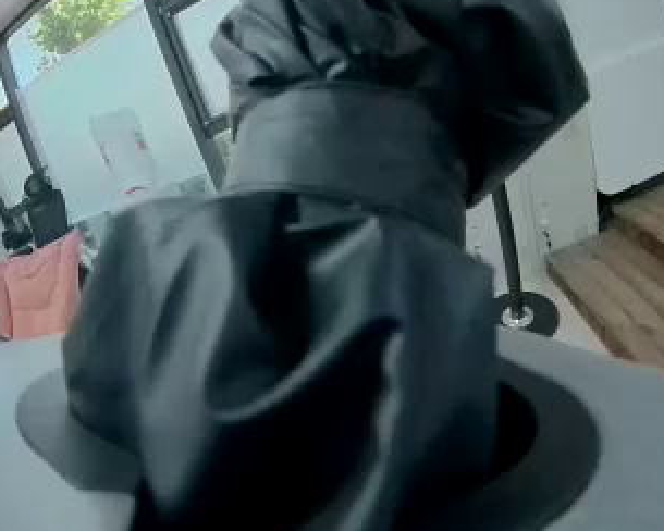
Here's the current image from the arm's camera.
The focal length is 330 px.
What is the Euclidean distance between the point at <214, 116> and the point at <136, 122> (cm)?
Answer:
Around 50.2 cm
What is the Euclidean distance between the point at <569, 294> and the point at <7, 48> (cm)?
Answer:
Around 400.7 cm
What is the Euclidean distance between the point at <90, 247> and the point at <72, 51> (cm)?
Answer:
Around 160.5 cm
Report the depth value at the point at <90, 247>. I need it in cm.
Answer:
Around 242.8 cm
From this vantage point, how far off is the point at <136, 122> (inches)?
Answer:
Around 55.4 in
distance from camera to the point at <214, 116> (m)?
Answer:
Around 1.759 m
